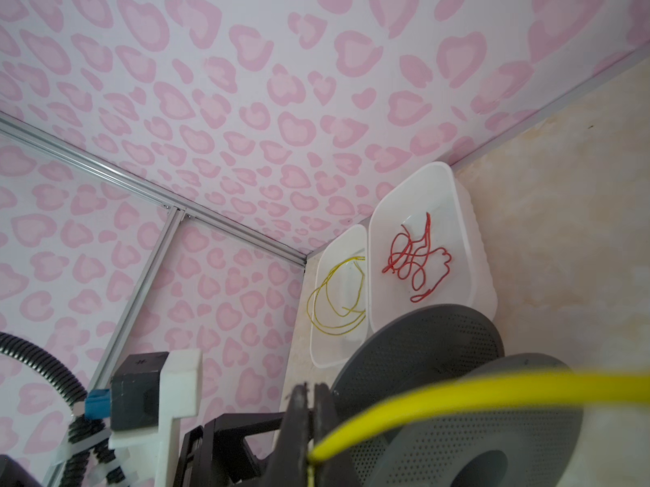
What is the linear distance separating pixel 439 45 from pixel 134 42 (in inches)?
17.93

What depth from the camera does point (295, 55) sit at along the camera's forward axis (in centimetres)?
39.4

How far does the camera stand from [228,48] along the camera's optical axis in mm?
402

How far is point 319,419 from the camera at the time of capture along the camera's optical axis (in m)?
0.075

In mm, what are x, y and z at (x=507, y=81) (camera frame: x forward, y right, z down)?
(382, 242, -203)

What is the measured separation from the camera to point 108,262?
623 millimetres

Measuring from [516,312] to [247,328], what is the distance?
25.19 inches

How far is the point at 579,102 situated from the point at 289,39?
0.371 metres

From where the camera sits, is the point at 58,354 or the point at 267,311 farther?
the point at 267,311

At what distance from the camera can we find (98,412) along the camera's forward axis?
0.483 feet

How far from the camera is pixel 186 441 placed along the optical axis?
0.204 m

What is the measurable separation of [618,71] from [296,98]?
39.7 cm

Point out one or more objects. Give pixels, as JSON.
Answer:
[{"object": "spool", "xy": [469, 421]}, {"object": "thin yellow cable", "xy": [511, 388]}]

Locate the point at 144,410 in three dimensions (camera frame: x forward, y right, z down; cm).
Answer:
(14.2, -9.9, 8.5)

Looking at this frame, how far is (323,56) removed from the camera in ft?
1.281

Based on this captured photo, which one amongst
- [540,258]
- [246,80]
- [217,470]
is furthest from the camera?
[246,80]

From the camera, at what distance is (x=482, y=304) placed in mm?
304

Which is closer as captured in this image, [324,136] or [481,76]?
[481,76]
